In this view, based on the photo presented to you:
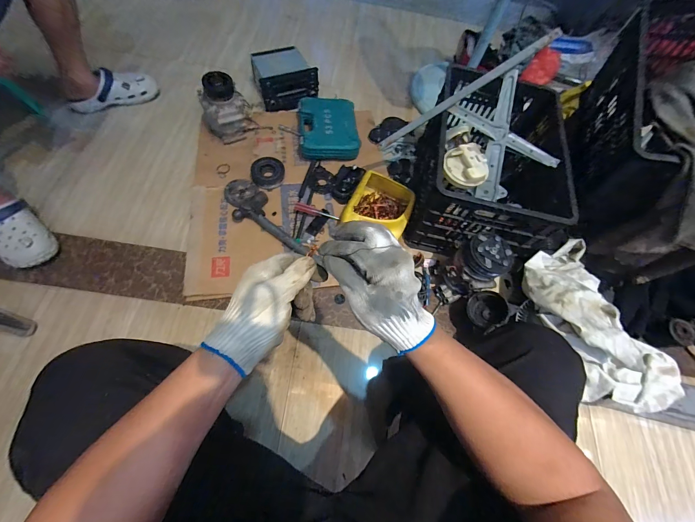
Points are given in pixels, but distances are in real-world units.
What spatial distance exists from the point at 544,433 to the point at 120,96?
1488 mm

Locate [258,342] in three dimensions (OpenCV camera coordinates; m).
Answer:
(-0.088, 0.081, 0.293)

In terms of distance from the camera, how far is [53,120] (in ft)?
3.427

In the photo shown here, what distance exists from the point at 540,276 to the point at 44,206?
4.677ft

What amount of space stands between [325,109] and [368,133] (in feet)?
0.573

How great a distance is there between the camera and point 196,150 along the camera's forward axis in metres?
1.021

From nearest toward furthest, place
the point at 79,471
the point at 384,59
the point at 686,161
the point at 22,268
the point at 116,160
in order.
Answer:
1. the point at 79,471
2. the point at 686,161
3. the point at 22,268
4. the point at 116,160
5. the point at 384,59

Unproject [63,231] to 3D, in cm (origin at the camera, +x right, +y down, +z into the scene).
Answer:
(-80.8, -8.3, 84.1)

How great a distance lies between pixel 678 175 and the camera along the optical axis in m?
0.600

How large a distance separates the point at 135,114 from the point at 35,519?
125.1 cm

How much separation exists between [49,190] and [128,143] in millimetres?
274

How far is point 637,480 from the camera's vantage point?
75.1cm

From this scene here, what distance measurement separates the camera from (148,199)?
3.015ft

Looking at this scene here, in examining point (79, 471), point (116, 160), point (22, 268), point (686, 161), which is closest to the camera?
point (79, 471)

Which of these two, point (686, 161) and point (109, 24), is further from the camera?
point (109, 24)

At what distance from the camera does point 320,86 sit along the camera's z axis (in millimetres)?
1220

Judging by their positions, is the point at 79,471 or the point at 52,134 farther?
the point at 52,134

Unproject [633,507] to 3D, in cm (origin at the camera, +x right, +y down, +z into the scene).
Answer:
(70.6, 60.6, 72.9)

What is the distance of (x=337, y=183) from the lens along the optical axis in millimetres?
939

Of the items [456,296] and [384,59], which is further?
[384,59]

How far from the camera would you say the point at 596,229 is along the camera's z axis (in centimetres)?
78.7

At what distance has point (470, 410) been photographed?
0.296 meters

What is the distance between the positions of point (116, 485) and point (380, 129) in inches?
43.82
